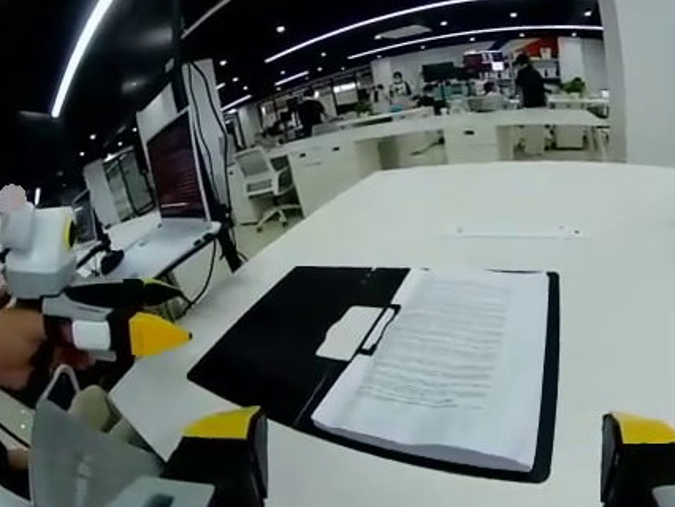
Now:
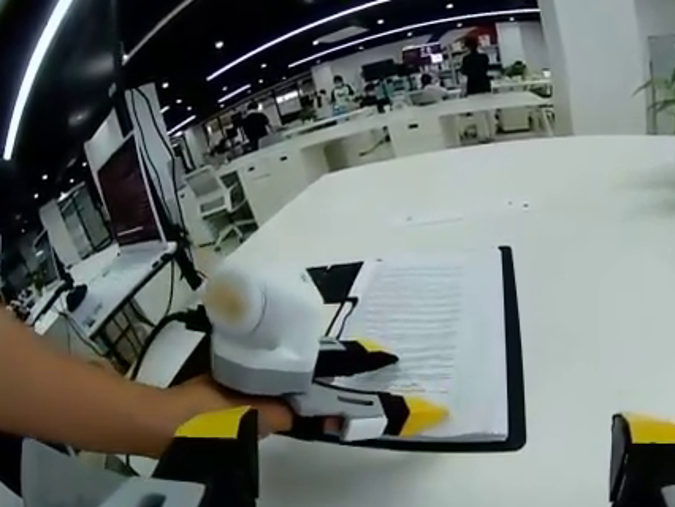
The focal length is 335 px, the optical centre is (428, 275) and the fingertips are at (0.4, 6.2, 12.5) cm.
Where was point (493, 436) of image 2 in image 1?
[518, 465]
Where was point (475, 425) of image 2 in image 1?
[502, 450]
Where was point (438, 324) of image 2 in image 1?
[478, 343]
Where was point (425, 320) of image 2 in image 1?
[466, 338]
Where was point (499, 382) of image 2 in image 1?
[532, 411]
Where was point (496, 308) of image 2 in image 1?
[538, 334]
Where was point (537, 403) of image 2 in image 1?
[566, 437]
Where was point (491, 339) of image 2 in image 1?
[530, 366]
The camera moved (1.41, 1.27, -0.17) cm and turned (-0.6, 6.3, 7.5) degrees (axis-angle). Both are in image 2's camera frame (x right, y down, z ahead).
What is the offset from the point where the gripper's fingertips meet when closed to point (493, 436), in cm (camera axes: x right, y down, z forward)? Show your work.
In image 1: (518, 465)
Lens distortion: too large to triangulate
Depth ~ 24.4 cm
Right of the camera ~ 5.2 cm
Down from the camera ~ 13.0 cm
Offset = (right, down, depth) - fingertips = (5.2, 13.0, 24.4) - (0.4, 6.2, 12.5) = (4.8, 6.8, 11.9) cm
Between the fingers? no
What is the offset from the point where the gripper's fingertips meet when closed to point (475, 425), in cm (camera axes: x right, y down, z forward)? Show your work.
In image 1: (502, 450)
Lens distortion: too large to triangulate
Depth ~ 25.1 cm
Right of the camera ~ 3.8 cm
Down from the camera ~ 12.2 cm
Offset = (right, down, depth) - fingertips = (3.8, 12.2, 25.1) - (0.4, 6.2, 12.5) = (3.4, 6.0, 12.6) cm
Between the fingers? no
